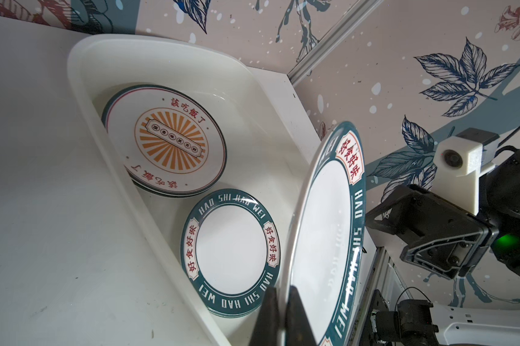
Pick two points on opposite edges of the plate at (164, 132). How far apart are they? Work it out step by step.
Physical size ≈ 18.1 cm
Endpoints: (139, 85), (196, 194)
Size in pixels = √((196 − 139)² + (194 − 85)²) = 123 px
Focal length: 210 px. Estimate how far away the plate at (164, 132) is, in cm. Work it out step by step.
Distance from the camera = focal length × physical size / size in pixels = 210 × 18.1 / 123 = 30.9 cm
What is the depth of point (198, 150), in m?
0.362
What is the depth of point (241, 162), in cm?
44.6
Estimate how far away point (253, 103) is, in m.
0.466
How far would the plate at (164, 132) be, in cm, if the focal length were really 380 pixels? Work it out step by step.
Distance from the camera = focal length × physical size / size in pixels = 380 × 18.1 / 123 = 55.9 cm
